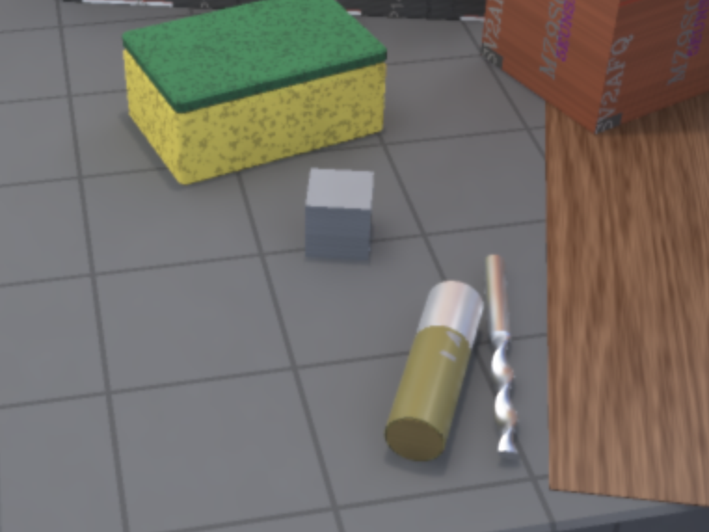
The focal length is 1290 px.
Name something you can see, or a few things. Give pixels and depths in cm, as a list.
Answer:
- battery (434, 372): 38.7 cm
- block (339, 214): 44.5 cm
- sponge (254, 84): 47.5 cm

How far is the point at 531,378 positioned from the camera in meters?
0.413

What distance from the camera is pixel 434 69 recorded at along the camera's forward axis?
0.561m

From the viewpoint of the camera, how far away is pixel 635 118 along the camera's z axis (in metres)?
0.531

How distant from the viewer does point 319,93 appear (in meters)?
0.492
